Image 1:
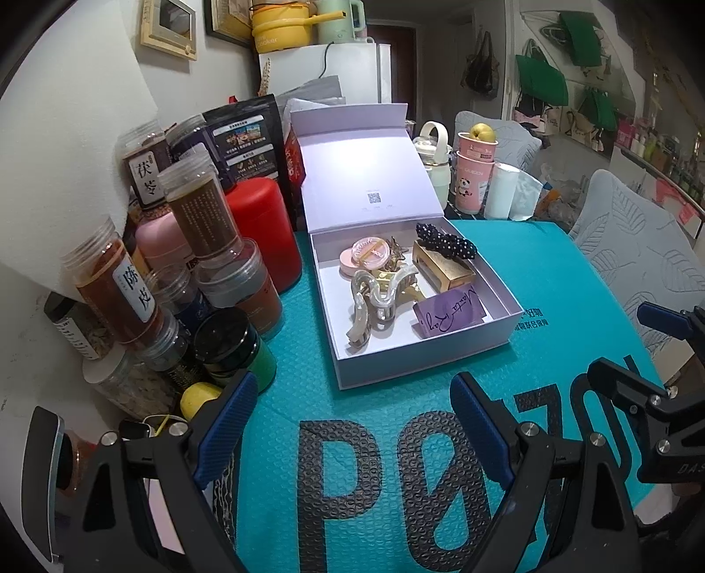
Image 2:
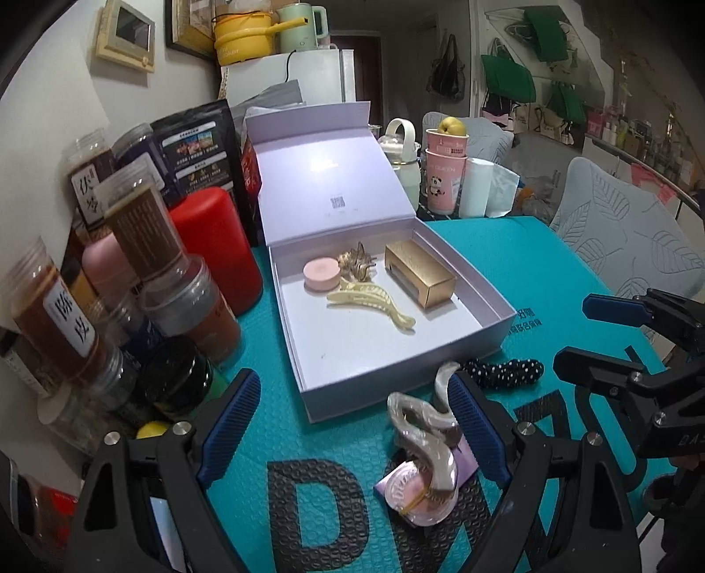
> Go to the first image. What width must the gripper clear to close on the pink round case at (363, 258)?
57 mm
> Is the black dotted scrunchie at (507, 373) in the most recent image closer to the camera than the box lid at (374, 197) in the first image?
yes
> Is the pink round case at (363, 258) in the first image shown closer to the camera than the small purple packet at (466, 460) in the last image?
no
